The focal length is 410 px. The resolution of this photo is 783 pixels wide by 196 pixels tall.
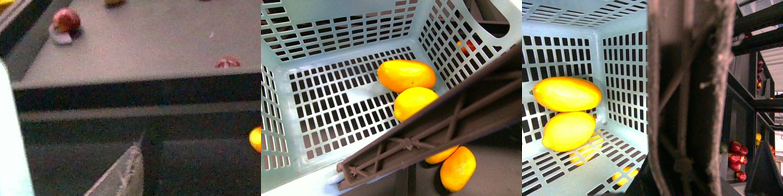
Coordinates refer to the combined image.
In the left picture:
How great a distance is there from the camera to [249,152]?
0.71 m

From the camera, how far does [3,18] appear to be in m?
1.32

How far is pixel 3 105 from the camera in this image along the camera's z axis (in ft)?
1.08

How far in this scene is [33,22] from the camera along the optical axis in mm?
1394

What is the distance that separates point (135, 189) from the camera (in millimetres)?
96

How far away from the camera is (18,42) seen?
1316 mm

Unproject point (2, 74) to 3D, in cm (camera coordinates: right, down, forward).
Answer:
(-10.1, -1.9, 34.8)

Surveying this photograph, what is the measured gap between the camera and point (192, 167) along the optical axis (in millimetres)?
726

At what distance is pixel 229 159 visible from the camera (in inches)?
28.10

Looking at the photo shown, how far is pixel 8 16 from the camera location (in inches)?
52.61

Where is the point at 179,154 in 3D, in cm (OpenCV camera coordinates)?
(9.2, 10.6, 76.0)
